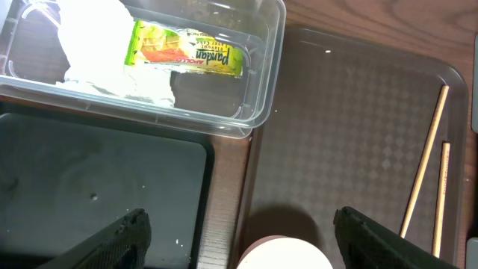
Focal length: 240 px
**Drag the dark brown serving tray at (x=340, y=137) horizontally toward the nearest side edge of the frame. Which of its sides is at the front, right or left?**
right

**If x were measured rightward from the left edge, which of the dark brown serving tray at (x=340, y=137) and the image centre would have the higher x, the centre or the object?**
the object

